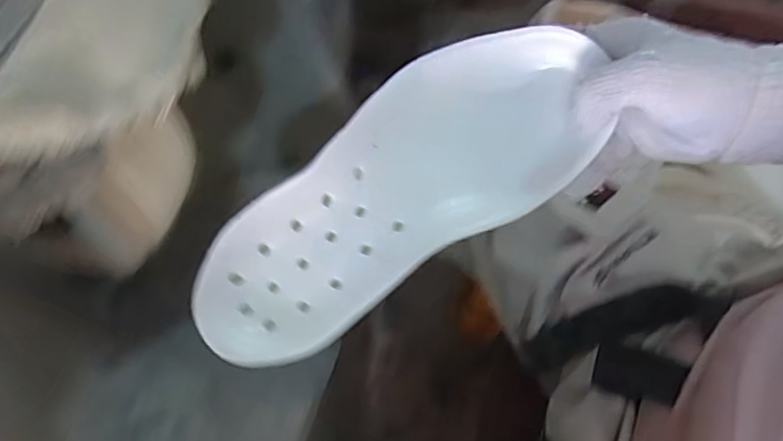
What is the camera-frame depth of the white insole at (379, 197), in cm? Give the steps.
Opposite edges: (195, 327), (606, 54)
Actual span across the line of sight ≈ 31.2 cm
Apparent span = √((606 − 195)² + (327 − 54)²) = 493 px
Focal length ≈ 550 px
Distance = focal length × actual span / apparent span = 550 × 31.2 / 493 = 34.8 cm
